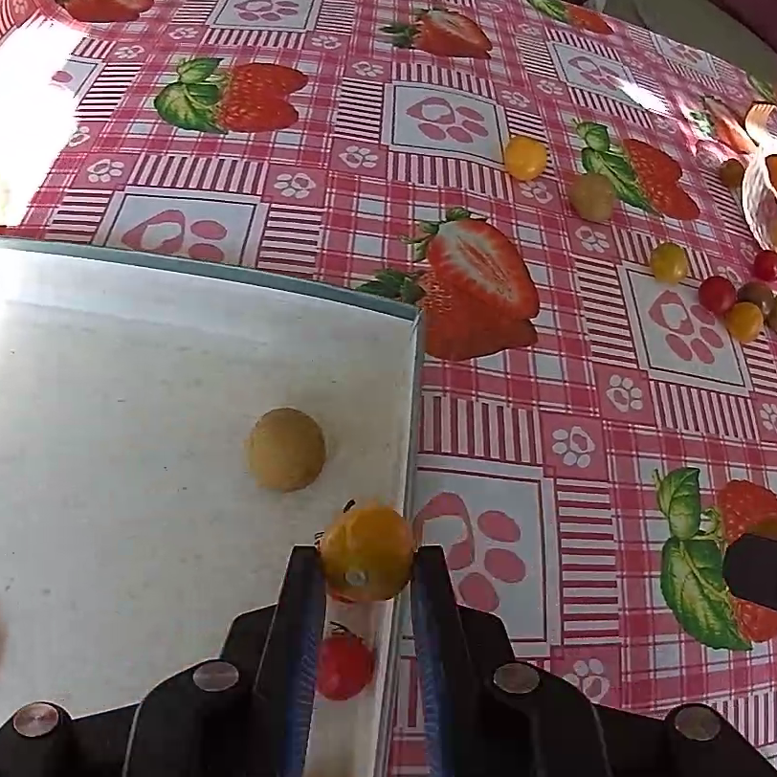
**The red tomato and the white tray: which of them is farther from the lens?**
The white tray

**Is the width of the small orange fruit above 0.7 cm? Reply YES or NO.**
YES

**What's the distance from my viewpoint to the small orange fruit in cm? No need to be exact.**
About 11 cm

